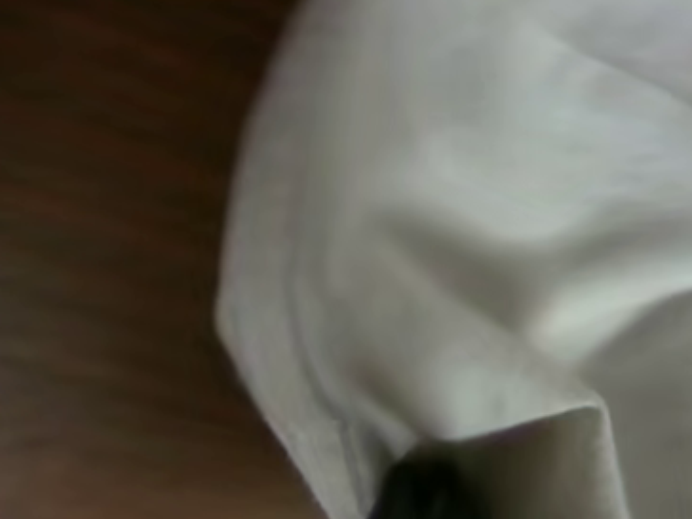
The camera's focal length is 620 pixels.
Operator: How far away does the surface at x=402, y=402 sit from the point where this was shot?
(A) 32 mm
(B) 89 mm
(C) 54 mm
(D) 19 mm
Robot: (B)
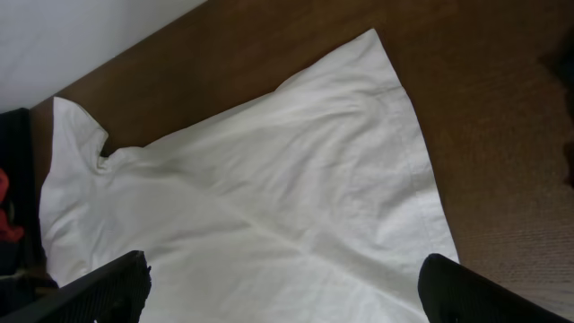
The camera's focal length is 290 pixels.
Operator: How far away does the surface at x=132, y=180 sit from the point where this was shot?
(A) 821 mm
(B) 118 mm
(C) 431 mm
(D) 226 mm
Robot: (C)
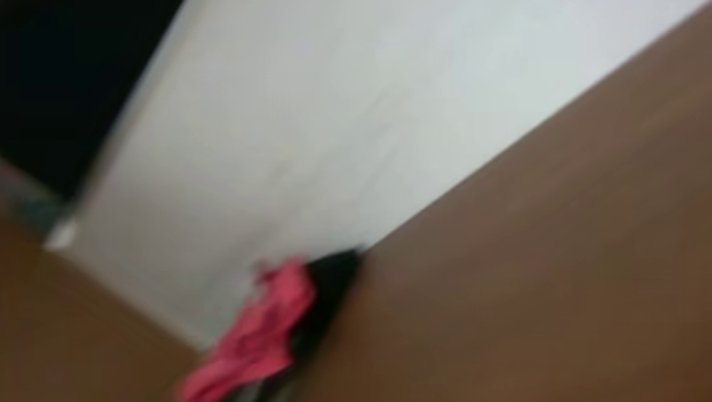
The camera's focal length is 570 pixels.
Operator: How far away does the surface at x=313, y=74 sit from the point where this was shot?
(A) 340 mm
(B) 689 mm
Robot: (B)
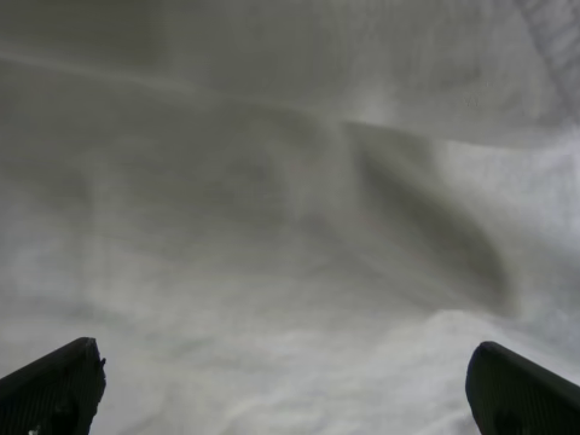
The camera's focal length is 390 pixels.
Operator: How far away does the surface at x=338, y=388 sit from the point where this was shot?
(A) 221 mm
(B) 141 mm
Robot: (B)
